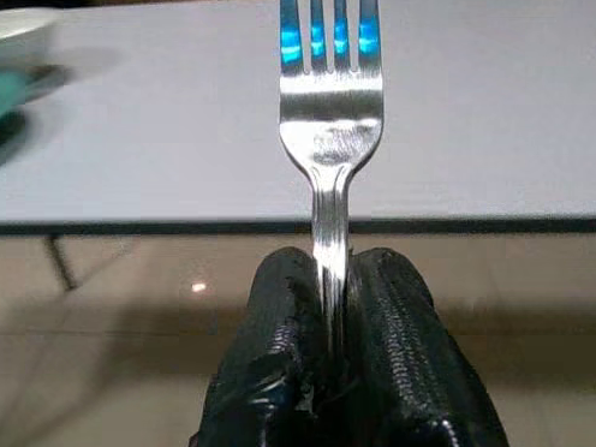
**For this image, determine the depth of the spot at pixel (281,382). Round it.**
0.06 metres

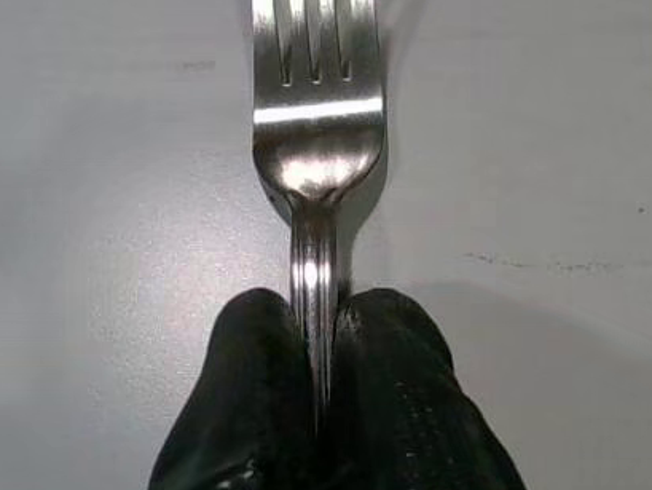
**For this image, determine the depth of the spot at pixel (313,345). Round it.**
0.10 metres

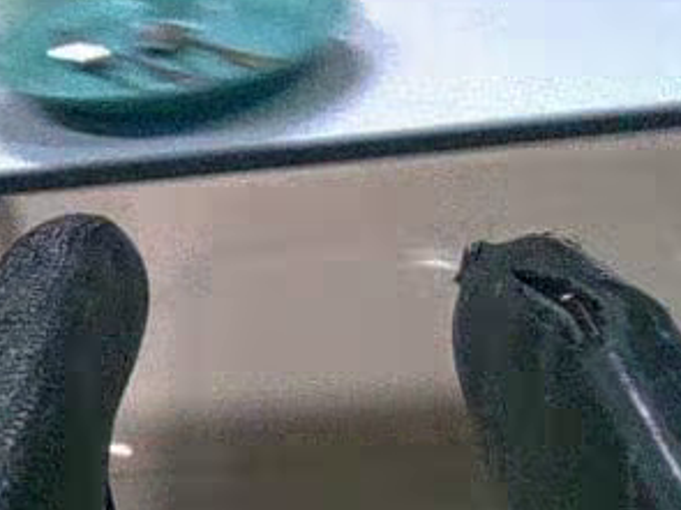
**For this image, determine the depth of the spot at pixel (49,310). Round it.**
0.07 metres

